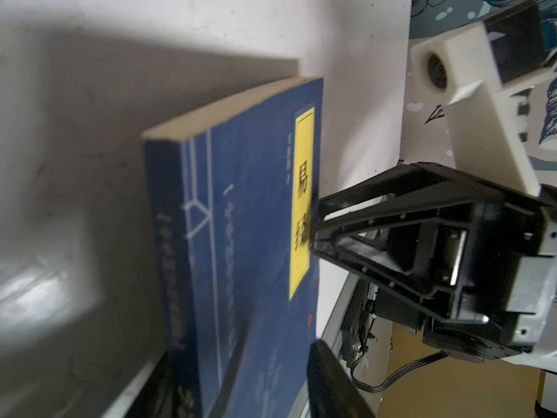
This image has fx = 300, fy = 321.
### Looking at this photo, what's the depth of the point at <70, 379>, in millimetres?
That's 76mm.

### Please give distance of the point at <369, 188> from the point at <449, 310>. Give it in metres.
Estimated: 0.073m.

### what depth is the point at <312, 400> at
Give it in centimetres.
Roughly 9.9cm from the viewpoint.

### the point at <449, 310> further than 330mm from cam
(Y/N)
N

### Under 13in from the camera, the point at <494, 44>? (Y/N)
Y

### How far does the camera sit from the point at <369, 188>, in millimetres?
Estimated at 197mm.

